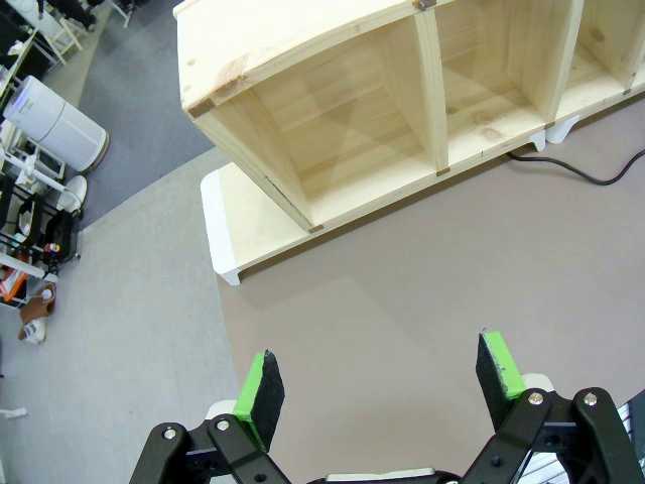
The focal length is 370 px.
Which is at less depth: pixel (145, 342) or pixel (509, 67)?
pixel (509, 67)
Next: pixel (181, 392) or pixel (80, 284), which is closer to the camera?
pixel (181, 392)
Guess how far pixel (100, 267) is from the lens. [centimeters] Leave out the unit.
186
Does pixel (450, 201) appear closer to the camera than pixel (192, 116) in this picture? Return a boolean.
false
Judging from the image, how far is pixel (100, 267) from pixel (80, 284) (centimeters)? Leave out the unit.
22
Give the 3D distance separating pixel (181, 392) and pixel (145, 342). [centimeters] Leave out the unit.
33
how far away is pixel (509, 67) from pixel (450, 201)
[centimeters] Leave out the unit.
23
